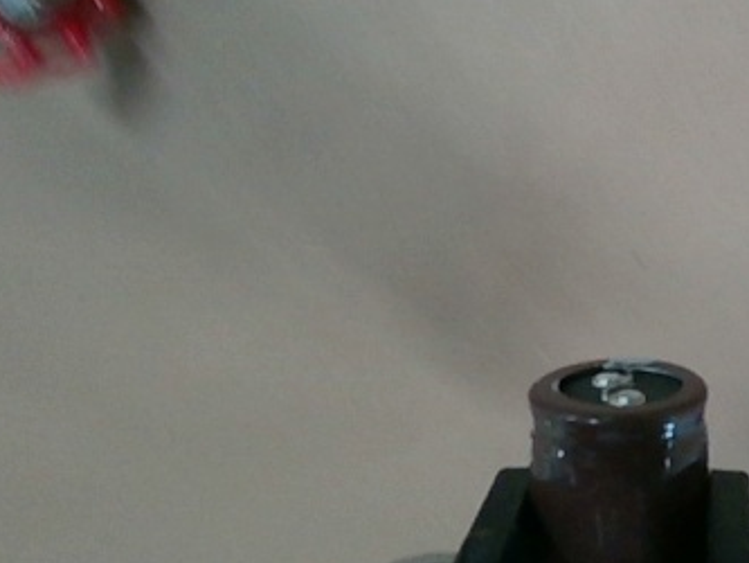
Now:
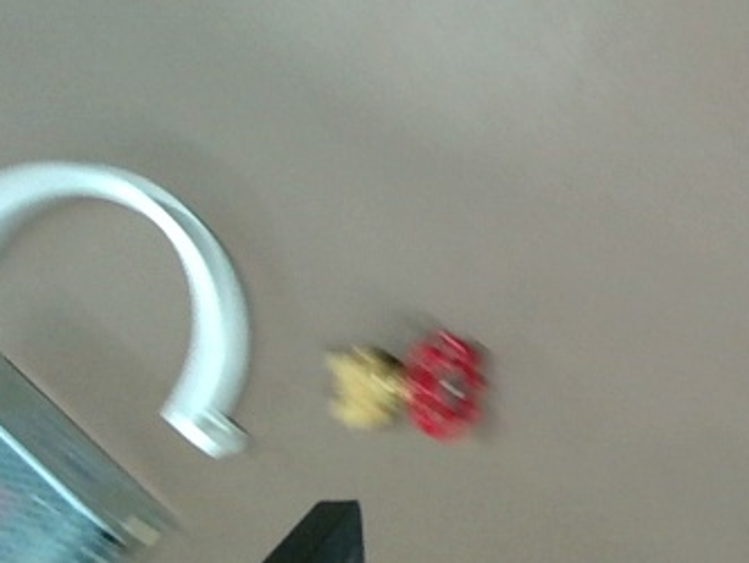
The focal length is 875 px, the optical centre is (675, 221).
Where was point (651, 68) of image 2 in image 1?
out of view
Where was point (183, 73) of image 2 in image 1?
out of view
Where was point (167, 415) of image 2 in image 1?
out of view
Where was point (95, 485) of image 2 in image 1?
out of view
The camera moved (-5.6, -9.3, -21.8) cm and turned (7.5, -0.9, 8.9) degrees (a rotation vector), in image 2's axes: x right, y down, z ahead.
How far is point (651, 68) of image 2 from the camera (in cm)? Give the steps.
Same point in image 1: out of view, so can't triangulate
Depth by eye ≈ 45.4 cm
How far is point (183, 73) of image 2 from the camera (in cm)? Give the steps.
Same point in image 1: out of view, so can't triangulate
Depth by eye ≈ 46.7 cm
